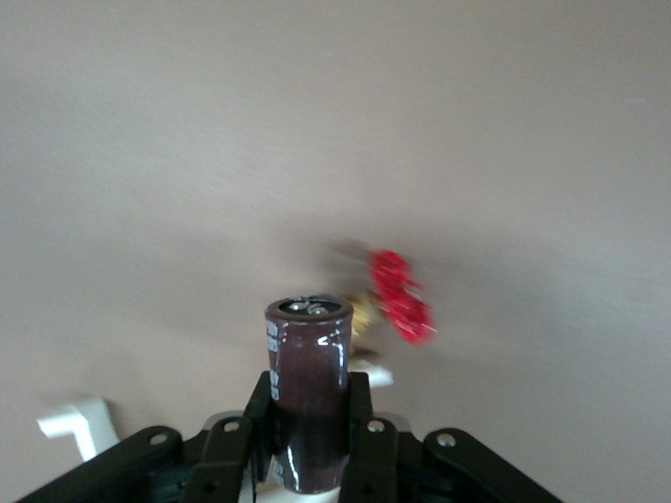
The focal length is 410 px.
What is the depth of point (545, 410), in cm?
24.8
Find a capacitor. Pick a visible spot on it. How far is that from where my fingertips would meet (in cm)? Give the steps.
Where the fingertips would meet: pixel (313, 409), depth ≈ 16.4 cm
Capacitor: pixel (308, 327), depth ≈ 12.5 cm
Ahead = object depth - fingertip depth = 12.5 - 16.4 = -3.9 cm
Right of the fingertips ≈ 0.1 cm
Down from the fingertips ≈ -4.0 cm
Straight-line distance = √(ahead² + right² + down²) = √((-3.9)² + 0.1² + (-4.0)²) = 5.6 cm
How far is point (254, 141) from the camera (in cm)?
23.3
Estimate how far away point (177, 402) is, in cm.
24.9
